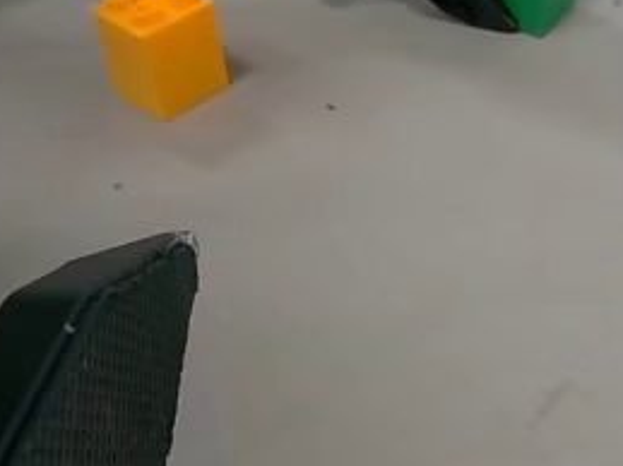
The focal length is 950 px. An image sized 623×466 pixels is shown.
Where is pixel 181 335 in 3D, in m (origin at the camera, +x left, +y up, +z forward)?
(0.013, -0.010, 0.102)

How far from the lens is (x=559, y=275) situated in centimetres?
26.3

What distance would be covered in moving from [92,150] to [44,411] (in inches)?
10.39

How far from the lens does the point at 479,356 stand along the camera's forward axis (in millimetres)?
247

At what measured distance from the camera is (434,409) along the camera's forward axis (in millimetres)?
238

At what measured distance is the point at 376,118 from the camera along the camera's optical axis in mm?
321

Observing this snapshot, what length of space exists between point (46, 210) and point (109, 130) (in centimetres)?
3.9

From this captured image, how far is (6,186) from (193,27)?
0.257 feet

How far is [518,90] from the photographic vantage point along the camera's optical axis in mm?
323

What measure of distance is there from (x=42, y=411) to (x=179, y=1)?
0.262 m

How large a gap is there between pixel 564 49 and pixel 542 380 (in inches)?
5.85

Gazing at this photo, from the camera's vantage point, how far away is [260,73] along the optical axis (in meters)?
0.344

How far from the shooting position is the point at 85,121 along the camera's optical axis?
335mm

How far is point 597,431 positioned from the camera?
228 millimetres

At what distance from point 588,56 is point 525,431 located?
0.161m

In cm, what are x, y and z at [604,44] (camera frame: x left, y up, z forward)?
(-10.9, 7.0, 33.9)

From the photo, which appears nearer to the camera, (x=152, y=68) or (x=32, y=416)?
(x=32, y=416)

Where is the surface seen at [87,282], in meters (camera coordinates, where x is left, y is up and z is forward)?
(0.018, -0.004, 0.083)

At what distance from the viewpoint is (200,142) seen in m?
0.322
